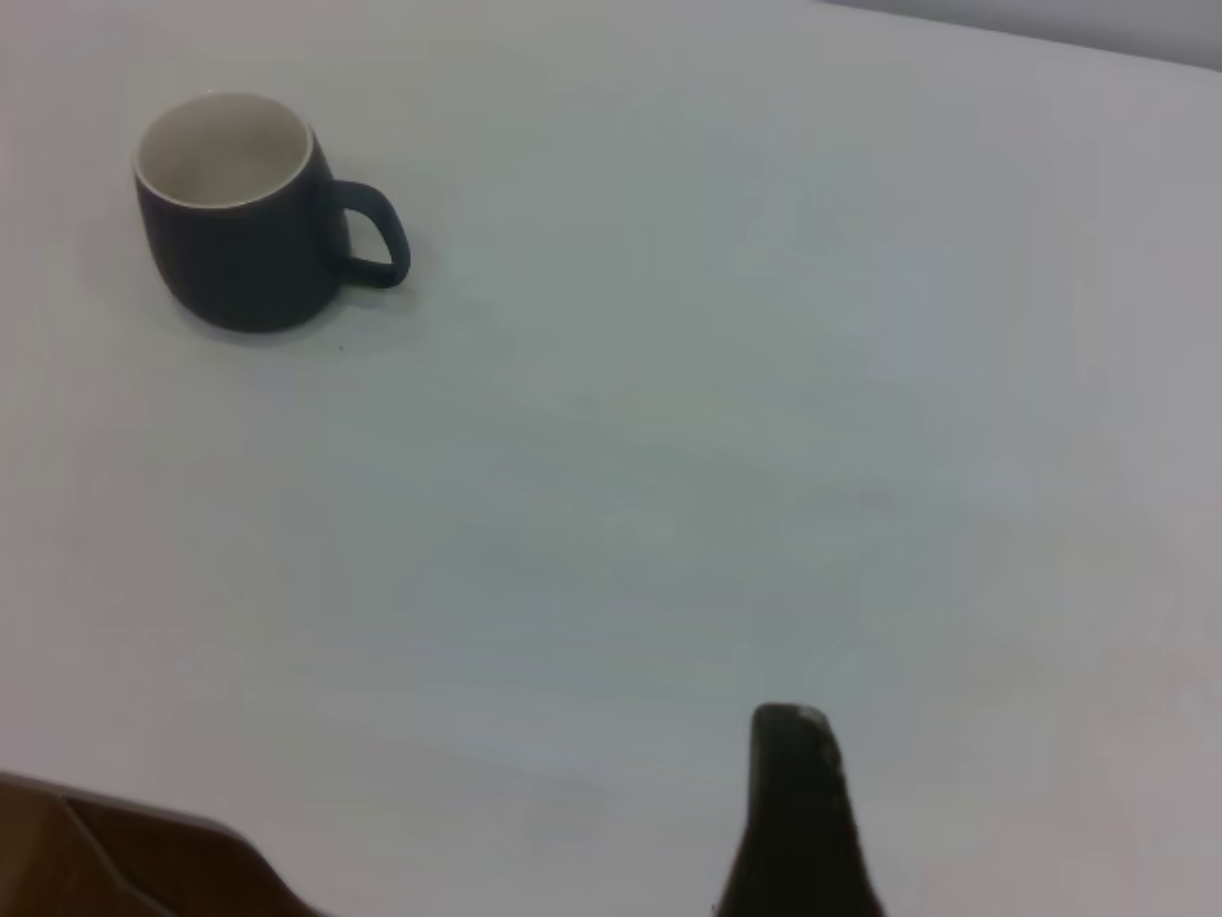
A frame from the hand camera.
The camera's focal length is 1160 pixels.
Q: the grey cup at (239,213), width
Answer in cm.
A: It measures about 9.2 cm.
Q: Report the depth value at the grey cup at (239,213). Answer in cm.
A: Close to 51.7 cm.
